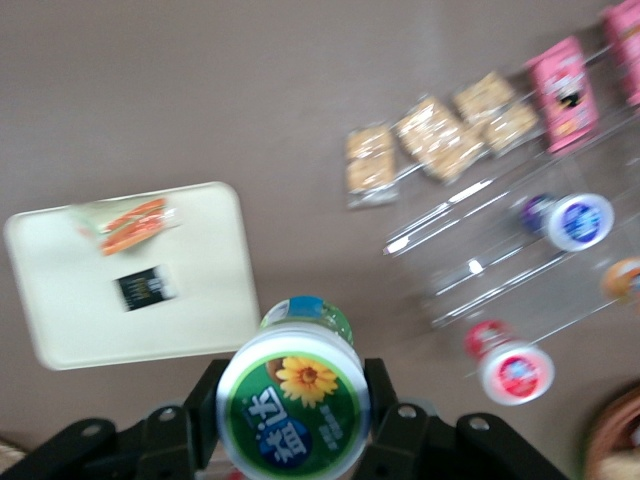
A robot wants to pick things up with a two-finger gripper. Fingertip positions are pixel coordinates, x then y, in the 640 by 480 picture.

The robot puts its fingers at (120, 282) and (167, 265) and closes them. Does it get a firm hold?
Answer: Yes

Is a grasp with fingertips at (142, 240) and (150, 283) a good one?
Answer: No

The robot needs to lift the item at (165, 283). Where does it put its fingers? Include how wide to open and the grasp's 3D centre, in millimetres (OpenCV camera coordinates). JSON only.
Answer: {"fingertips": [[141, 263], [156, 308]], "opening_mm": 76, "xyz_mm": [-278, 72, 607]}

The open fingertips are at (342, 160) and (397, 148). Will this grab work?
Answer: Yes

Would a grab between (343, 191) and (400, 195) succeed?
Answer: Yes

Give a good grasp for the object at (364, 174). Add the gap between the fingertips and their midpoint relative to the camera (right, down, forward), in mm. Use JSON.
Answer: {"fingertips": [[341, 166], [398, 161]], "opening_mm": 80, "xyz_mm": [64, -108, 541]}

